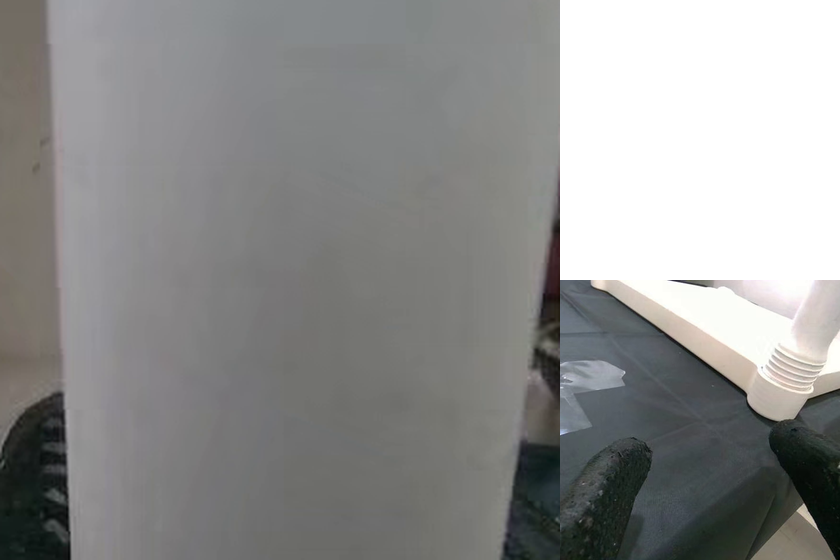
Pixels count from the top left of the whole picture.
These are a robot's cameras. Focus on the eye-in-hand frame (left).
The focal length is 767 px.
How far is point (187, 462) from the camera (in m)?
0.05
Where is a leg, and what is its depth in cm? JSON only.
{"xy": [303, 382], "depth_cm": 5.4}
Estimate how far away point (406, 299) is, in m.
0.06
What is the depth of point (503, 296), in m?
0.06
